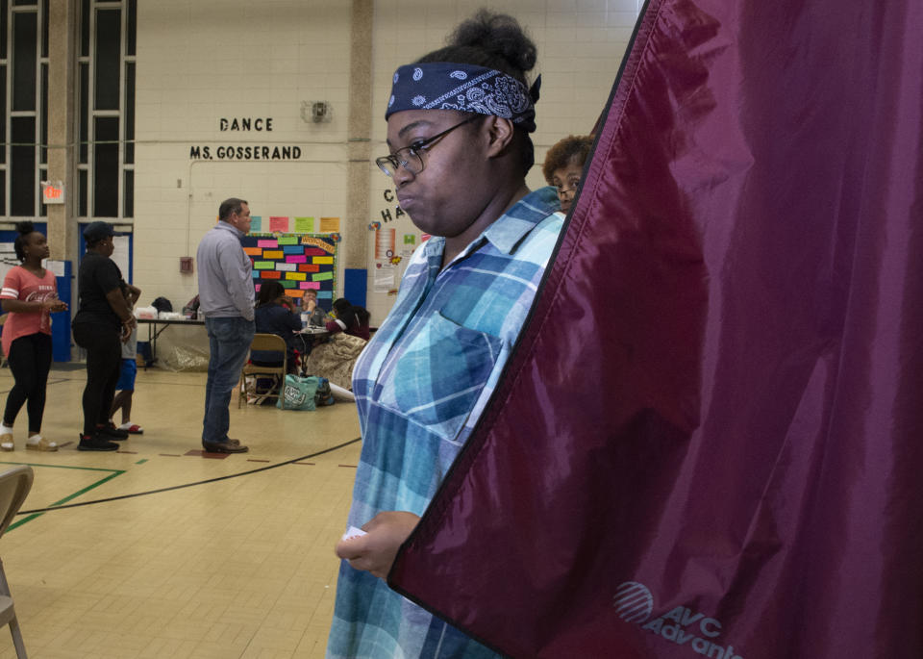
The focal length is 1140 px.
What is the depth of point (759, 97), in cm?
115.9
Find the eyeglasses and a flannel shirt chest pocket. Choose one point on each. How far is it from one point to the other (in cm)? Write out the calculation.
Eyeglasses: at (413, 153), depth ~ 156.9 cm
Flannel shirt chest pocket: at (440, 375), depth ~ 149.6 cm
Gap across the image ~ 30.6 cm
Depth gap = 156.9 - 149.6 = 7.3 cm
Total distance = sqrt(gap across the image**2 + depth gap**2) = sqrt(30.6**2 + 7.3**2) = 31.5 cm
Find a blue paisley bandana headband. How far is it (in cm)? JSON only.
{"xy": [463, 92], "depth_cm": 155.0}
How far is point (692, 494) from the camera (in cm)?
117.4
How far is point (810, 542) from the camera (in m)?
1.154
